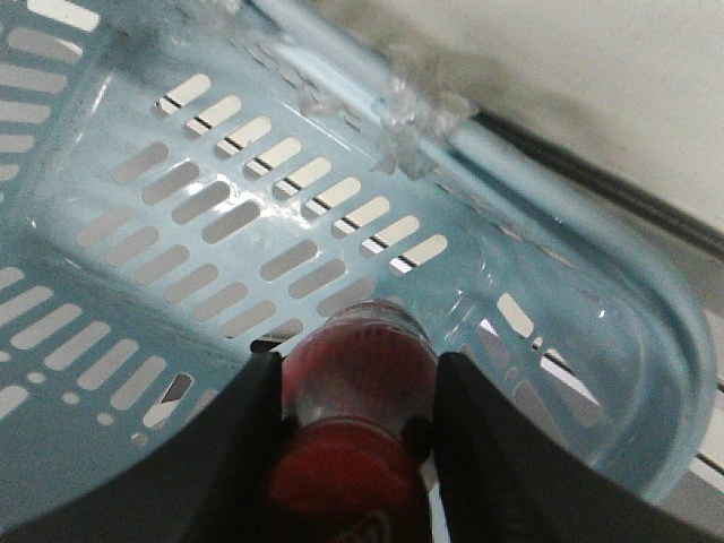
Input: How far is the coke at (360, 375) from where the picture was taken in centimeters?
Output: about 11.7 cm
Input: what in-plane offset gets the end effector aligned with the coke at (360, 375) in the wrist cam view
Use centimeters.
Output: 0.0 cm right and 0.6 cm up
